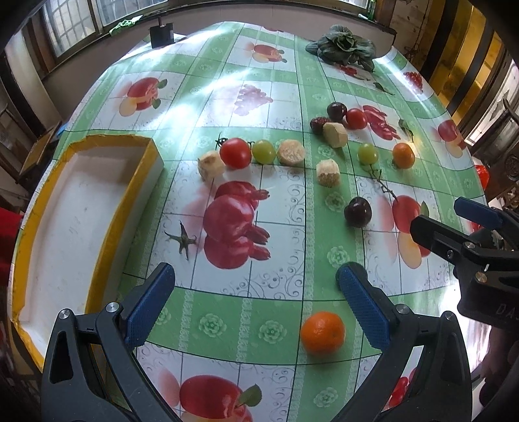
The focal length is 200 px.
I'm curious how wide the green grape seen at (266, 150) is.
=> Around 2.5 centimeters
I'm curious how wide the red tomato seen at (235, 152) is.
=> Around 3.3 centimeters
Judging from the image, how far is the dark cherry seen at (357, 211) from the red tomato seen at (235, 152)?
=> Around 13.0 centimeters
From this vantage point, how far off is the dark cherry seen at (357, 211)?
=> Around 16.8 centimeters
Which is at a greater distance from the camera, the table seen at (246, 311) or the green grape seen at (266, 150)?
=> The green grape
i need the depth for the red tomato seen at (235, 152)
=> Around 19.1 centimeters
